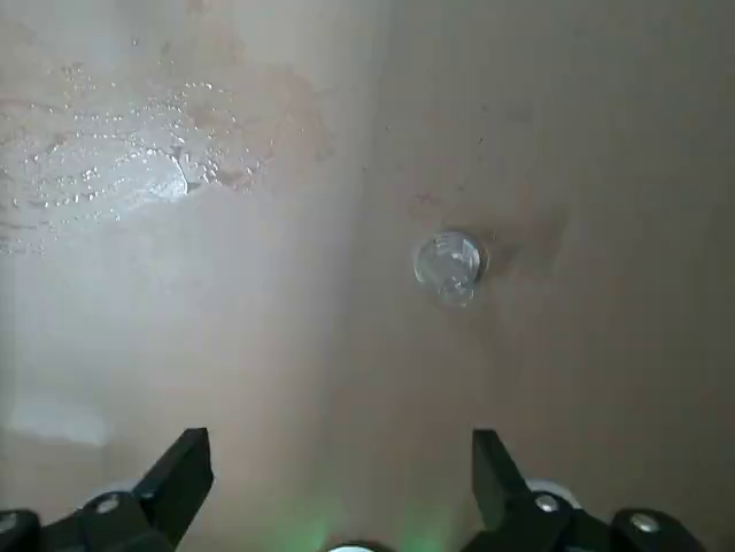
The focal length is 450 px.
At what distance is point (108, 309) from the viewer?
25.63 inches

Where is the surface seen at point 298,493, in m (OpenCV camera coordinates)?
(-0.112, 0.340, 0.696)

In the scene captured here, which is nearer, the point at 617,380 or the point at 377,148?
the point at 377,148

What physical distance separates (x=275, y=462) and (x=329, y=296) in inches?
11.29

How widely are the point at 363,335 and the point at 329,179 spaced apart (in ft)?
0.71

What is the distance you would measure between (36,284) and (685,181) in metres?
0.89

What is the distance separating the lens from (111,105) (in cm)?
57.7

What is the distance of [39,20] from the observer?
1.839ft

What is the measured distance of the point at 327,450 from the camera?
26.46 inches

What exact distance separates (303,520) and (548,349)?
0.47m

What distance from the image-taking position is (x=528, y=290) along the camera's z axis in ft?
1.91

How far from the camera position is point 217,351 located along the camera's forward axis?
64.9 centimetres

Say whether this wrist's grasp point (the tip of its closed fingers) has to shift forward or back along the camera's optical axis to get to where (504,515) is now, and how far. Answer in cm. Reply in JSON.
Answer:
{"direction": "back", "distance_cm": 5.0}

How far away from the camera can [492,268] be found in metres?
0.58

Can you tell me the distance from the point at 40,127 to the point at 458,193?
564 millimetres

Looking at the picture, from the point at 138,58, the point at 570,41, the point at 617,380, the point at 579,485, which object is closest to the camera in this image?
the point at 570,41

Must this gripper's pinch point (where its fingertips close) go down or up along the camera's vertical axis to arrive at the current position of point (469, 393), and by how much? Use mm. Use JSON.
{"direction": "down", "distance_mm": 109}

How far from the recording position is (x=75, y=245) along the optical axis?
0.63 metres

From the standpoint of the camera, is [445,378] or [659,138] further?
[445,378]

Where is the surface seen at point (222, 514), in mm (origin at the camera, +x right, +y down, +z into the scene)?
(-240, 387, 721)

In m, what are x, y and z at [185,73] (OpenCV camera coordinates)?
(-0.232, -0.259, 0.558)

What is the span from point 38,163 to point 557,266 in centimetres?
71.3

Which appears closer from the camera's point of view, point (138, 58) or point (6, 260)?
point (138, 58)

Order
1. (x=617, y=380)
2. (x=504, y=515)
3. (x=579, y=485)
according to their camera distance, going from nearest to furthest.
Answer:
(x=504, y=515) → (x=617, y=380) → (x=579, y=485)

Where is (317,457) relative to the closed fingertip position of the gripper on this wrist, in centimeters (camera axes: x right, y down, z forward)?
(-7.0, 21.9, 52.1)

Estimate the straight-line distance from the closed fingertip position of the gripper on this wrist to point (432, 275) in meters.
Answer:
0.45

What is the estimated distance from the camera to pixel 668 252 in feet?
1.81
